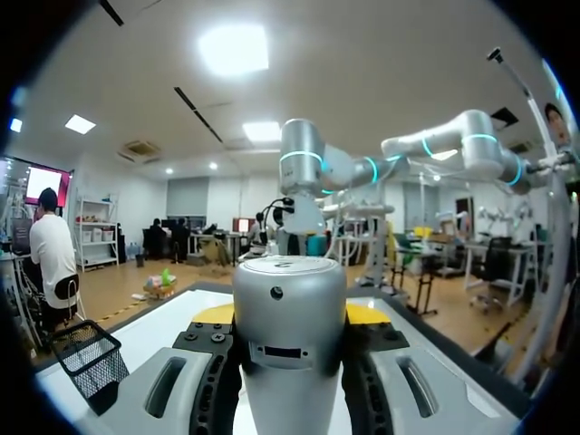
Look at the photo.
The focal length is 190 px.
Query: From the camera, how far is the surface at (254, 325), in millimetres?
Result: 69
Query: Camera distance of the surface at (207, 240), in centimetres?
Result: 345.8
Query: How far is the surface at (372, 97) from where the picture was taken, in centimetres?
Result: 193.7
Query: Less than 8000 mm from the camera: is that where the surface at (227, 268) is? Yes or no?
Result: Yes
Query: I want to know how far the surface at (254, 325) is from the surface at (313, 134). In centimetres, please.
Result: 43.6
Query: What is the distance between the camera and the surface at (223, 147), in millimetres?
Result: 3562
